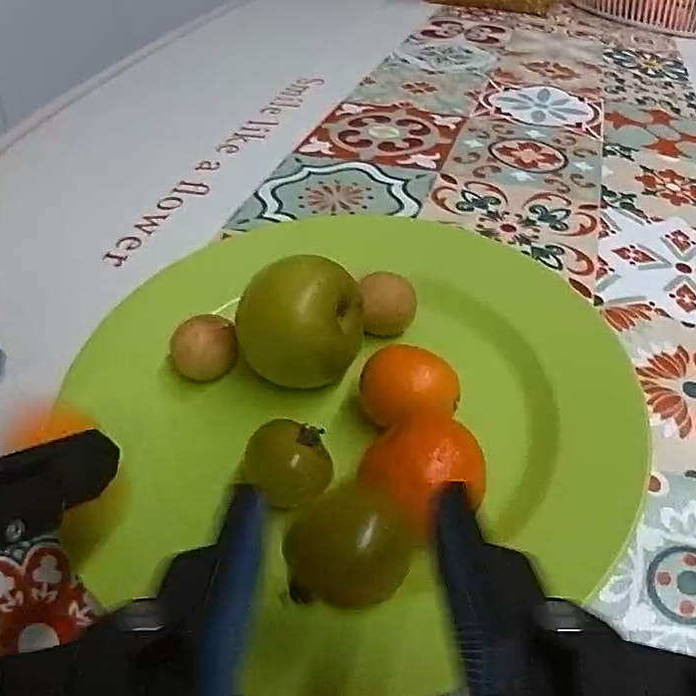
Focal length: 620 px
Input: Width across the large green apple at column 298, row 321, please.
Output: Close to 4.6 centimeters.
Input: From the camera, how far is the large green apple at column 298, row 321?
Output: About 21.2 centimeters from the camera.
